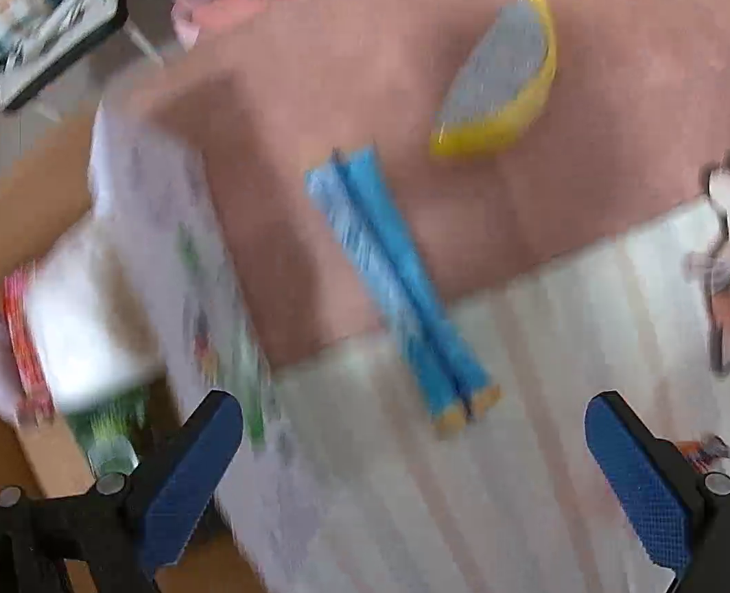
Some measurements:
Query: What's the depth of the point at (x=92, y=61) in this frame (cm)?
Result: The distance from the camera to the point at (x=92, y=61) is 107.5 cm.
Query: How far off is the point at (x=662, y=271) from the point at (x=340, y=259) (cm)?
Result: Taking depth into account, the point at (x=340, y=259) and the point at (x=662, y=271) are 20.8 cm apart.
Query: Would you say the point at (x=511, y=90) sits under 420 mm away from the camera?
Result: yes
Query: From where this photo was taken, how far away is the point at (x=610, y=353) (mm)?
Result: Measured from the camera, the point at (x=610, y=353) is 232 mm away.
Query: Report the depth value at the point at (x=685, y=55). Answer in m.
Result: The estimated depth of the point at (x=685, y=55) from the camera is 0.206 m.
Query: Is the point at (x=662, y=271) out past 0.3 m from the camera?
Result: no
